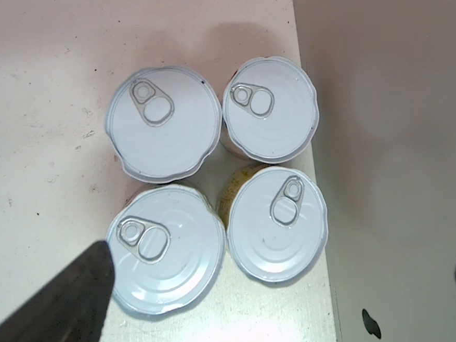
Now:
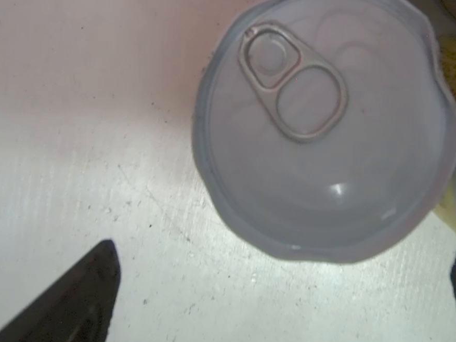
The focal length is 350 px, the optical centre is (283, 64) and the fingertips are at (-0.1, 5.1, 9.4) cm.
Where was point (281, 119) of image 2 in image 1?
[140, 255]
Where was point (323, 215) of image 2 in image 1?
[172, 291]
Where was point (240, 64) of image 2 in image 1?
[118, 240]
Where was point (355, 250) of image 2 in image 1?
[191, 301]
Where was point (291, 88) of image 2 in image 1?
[142, 240]
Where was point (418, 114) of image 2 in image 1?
[203, 228]
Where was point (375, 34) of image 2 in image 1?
[176, 203]
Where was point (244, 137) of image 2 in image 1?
[126, 271]
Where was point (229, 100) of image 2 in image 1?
[116, 257]
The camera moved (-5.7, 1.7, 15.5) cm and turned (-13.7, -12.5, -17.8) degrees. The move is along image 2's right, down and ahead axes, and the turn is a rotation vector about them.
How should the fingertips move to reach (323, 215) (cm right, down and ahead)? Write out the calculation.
In image 1: (172, 291)
Lens distortion: small, but non-square pixels can throw off triangulation
Depth ~ 9.8 cm
Right of the camera ~ 1.1 cm
Down from the camera ~ 3.9 cm
Offset = (right, down, depth) - fingertips = (1.1, 3.9, 9.8) - (-0.1, 5.1, 9.4) = (1.2, -1.2, 0.4) cm
Is that point where the fingertips would close? maybe
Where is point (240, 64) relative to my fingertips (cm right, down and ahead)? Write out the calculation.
In image 1: (118, 240)
Lens distortion: small, but non-square pixels can throw off triangulation
Depth ~ 9.2 cm
Right of the camera = (x - centre x) * depth / focal length = (240 - 283) * 9.2 / 350 = -1.1 cm
Down from the camera = (y - centre y) * depth / focal length = (64 - 64) * 9.2 / 350 = 0.0 cm
Offset = (right, down, depth) - fingertips = (-1.1, 0.0, 9.2) - (-0.1, 5.1, 9.4) = (-1.0, -5.1, -0.2) cm
Is that point where the fingertips would close? no
